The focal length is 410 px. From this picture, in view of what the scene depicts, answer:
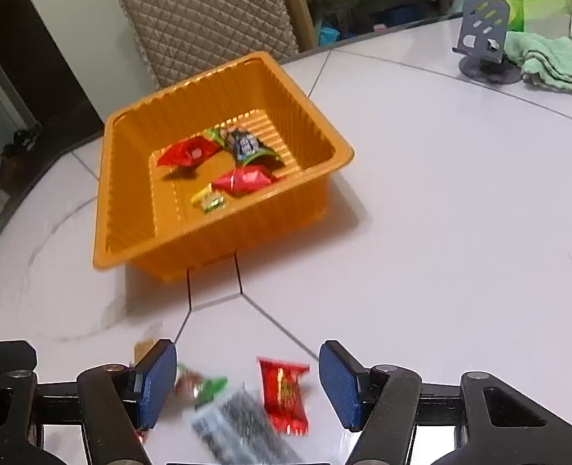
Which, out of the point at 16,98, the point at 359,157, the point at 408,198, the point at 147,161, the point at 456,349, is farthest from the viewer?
the point at 16,98

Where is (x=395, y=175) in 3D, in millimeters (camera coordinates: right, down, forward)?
(102, -53, 380)

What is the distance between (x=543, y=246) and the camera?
0.938 feet

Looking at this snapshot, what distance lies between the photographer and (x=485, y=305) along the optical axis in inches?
10.61

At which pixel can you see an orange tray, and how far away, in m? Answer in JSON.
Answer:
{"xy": [114, 219], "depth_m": 0.348}

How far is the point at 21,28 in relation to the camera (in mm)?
2309

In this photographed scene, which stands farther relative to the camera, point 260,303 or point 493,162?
point 493,162

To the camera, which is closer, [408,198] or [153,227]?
[408,198]

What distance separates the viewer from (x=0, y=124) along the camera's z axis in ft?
8.10

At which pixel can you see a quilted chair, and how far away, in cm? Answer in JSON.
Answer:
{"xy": [204, 6], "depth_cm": 102.2}

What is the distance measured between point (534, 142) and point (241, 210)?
11.73 inches

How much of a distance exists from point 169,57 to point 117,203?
878mm

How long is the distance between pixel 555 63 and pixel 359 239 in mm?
341

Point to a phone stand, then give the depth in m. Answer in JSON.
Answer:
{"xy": [481, 39], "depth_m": 0.419}

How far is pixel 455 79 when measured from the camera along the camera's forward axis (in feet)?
1.53

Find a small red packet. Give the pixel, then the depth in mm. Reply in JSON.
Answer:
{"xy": [283, 393], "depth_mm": 245}

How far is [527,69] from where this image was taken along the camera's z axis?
1.316ft

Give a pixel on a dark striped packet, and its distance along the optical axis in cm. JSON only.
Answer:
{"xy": [238, 428], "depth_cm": 23.2}

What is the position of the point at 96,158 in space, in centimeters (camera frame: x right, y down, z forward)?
(-27.6, -11.1, 56.8)

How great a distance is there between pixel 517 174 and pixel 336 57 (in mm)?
337

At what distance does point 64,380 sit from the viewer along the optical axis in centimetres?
31.5

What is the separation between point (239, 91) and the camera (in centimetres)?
50.2
